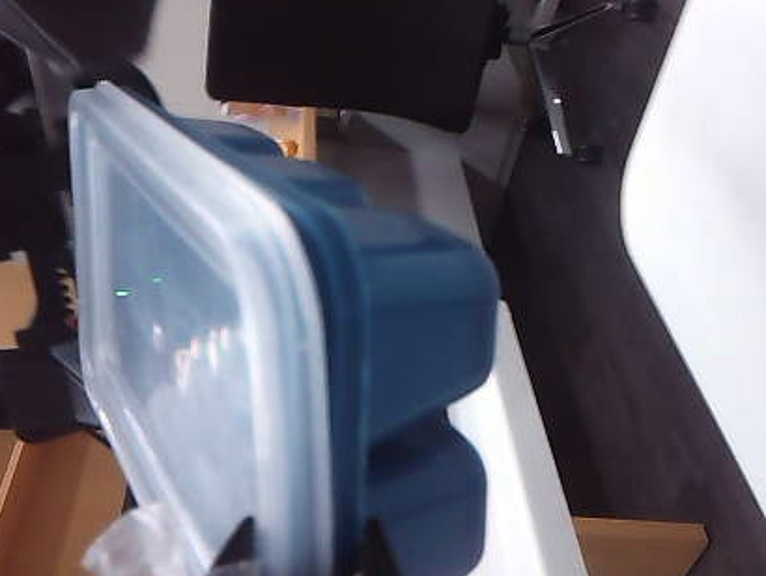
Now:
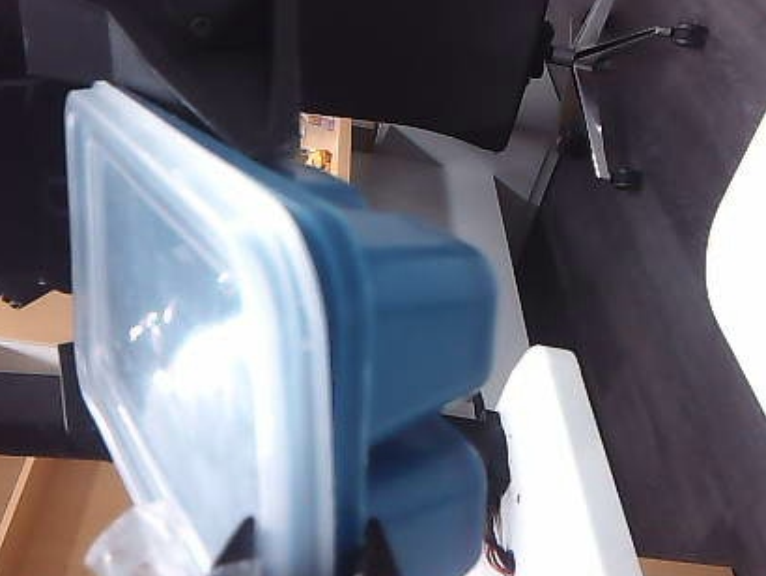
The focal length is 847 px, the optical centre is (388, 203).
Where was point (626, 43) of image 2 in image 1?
[580, 21]
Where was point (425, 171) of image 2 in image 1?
[392, 157]
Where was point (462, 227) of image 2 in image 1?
[431, 210]
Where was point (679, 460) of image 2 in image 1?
[649, 424]
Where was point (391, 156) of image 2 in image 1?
[358, 144]
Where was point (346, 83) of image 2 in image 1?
[306, 73]
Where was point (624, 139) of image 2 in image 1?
[584, 115]
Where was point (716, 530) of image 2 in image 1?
[687, 488]
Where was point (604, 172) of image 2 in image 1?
[565, 149]
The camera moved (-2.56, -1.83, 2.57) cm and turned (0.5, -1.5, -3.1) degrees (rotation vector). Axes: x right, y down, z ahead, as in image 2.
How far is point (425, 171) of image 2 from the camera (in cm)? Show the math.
In image 1: (392, 157)
Lens distortion: small
With the camera's turn undone = (392, 157) rotated by (-0.5, 1.5, 3.1) degrees = (416, 165)
Parallax in x = 416 - 425 = -9 px, too small to triangulate
Depth by eye ≈ 267.0 cm
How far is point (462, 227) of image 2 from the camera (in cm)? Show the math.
In image 1: (431, 210)
Lens distortion: small
With the camera's turn undone = (431, 210) rotated by (-0.5, 1.5, 3.1) degrees = (453, 220)
Parallax in x = 453 - 462 = -9 px, too small to triangulate
Depth by eye ≈ 252.3 cm
